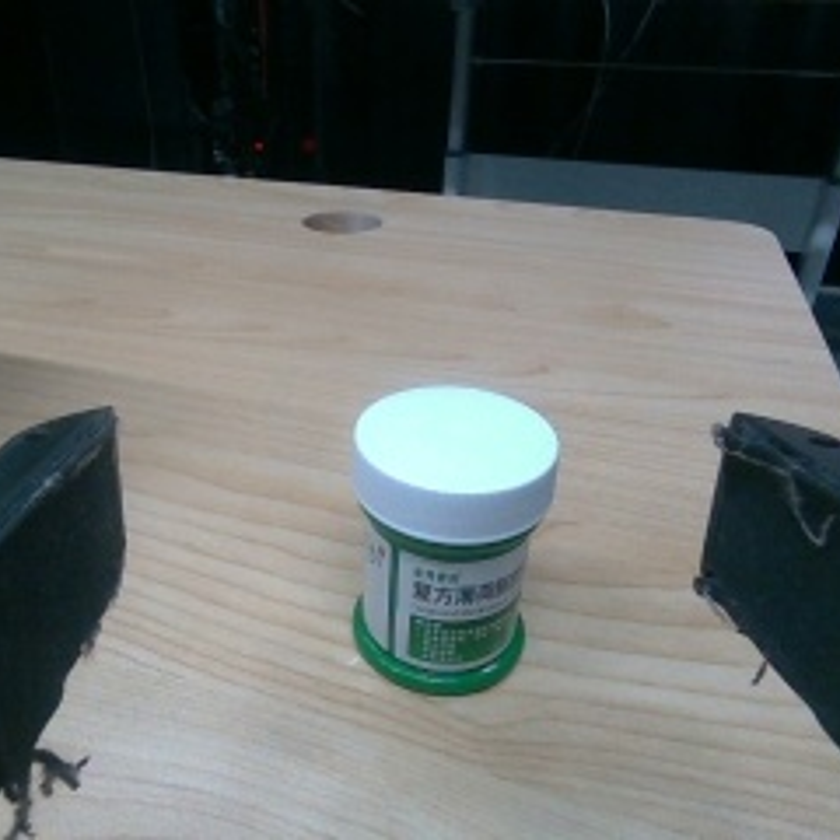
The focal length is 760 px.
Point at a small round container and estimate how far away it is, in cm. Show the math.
Position in the image: (456, 446)
Opposite edges: (456, 390), (456, 694)
Size in the image = 694 − 390 = 304 px
Actual size ≈ 6.5 cm
Distance from the camera = focal length × actual size ÷ size in the image = 760 × 6.5 ÷ 304 = 16.2 cm
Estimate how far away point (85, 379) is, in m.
0.29
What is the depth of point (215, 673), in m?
0.17
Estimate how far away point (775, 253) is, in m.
0.42
